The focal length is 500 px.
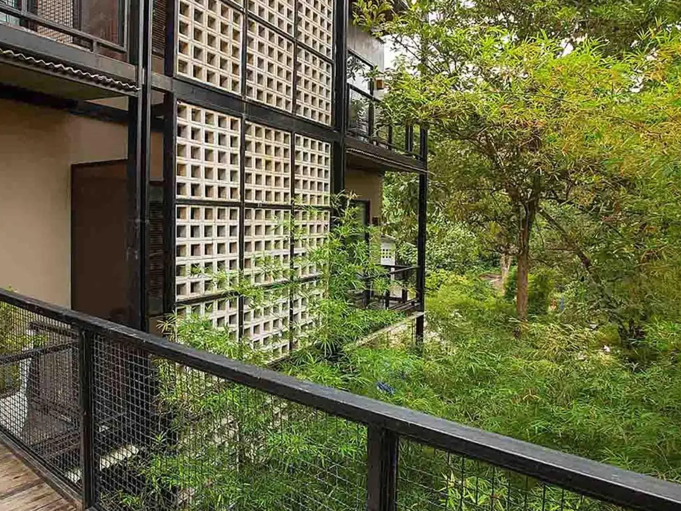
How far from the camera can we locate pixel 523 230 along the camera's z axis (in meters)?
7.82

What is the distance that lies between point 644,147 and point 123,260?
13.2ft

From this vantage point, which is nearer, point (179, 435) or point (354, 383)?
point (179, 435)

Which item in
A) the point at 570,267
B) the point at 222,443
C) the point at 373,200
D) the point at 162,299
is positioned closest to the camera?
the point at 222,443

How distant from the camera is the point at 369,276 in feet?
16.1

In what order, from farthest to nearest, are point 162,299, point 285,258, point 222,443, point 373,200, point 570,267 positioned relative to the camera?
point 373,200 > point 570,267 > point 285,258 > point 162,299 > point 222,443

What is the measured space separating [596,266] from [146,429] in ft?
20.6

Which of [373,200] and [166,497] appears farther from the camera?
[373,200]

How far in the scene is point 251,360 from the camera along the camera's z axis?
3862 mm

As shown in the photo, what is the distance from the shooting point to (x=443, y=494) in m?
1.73

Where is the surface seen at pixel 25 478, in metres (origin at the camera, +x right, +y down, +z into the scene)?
(-1.65, 1.17, 2.59)

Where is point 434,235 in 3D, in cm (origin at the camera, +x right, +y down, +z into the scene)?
(229, -50, 1237)

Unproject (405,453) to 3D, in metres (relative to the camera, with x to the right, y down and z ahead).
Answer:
(0.20, 0.60, 1.56)

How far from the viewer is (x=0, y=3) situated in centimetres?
276

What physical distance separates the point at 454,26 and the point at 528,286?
5781mm

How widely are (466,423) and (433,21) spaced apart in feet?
17.9

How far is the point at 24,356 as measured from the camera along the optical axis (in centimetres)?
269

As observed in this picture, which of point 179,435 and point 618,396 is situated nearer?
point 179,435

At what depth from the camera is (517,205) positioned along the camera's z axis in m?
7.71

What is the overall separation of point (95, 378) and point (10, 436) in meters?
1.09

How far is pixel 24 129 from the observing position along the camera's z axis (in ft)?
13.4

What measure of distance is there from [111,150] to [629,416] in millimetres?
4928

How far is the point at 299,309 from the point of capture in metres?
5.18
